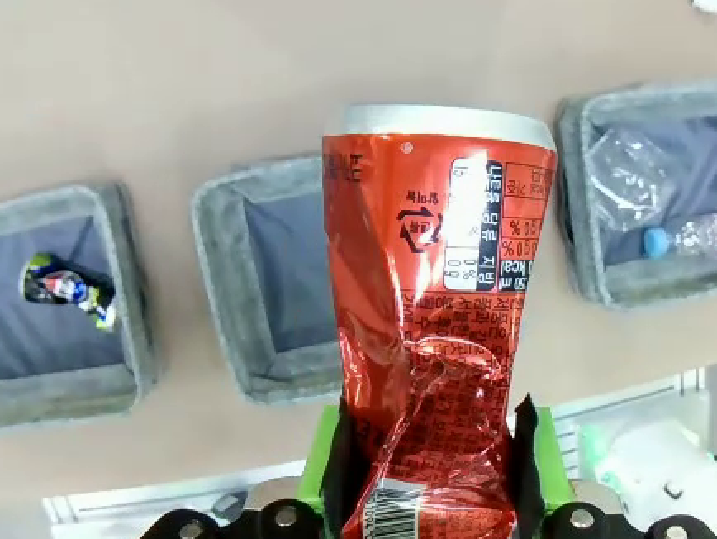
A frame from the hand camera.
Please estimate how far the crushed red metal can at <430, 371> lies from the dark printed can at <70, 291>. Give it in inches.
Estimated: 20.9 in.
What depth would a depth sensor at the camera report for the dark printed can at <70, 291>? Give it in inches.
Around 21.8 in.
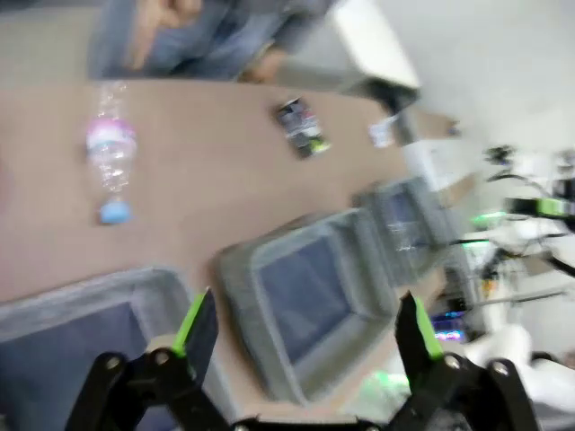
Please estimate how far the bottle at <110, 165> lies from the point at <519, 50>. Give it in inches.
Estimated: 142.5 in.
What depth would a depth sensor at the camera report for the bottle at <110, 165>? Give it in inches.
Around 13.8 in.
